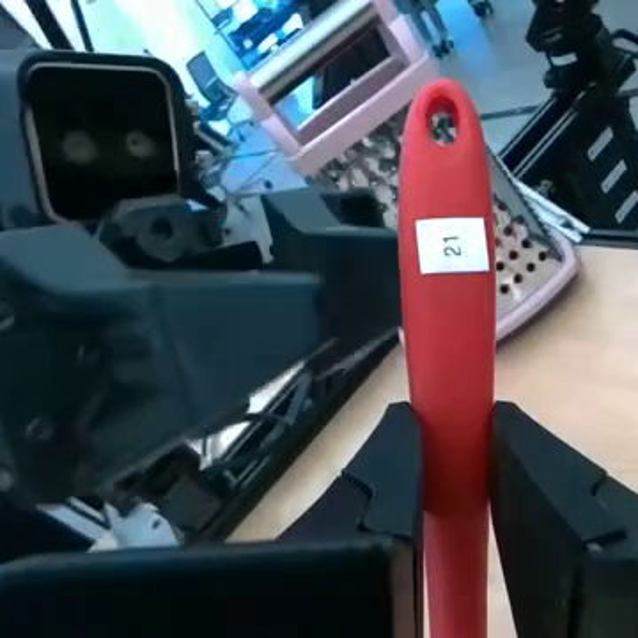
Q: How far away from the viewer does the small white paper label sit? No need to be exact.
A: roughly 102 millimetres
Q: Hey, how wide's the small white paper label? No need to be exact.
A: roughly 12 millimetres
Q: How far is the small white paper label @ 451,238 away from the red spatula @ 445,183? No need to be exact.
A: roughly 10 millimetres
